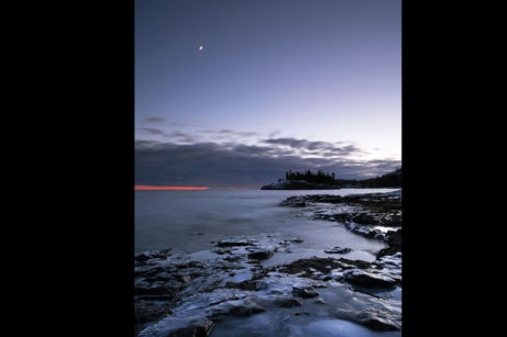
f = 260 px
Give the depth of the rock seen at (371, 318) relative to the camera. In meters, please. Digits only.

2.66

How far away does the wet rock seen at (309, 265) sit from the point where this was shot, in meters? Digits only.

4.35

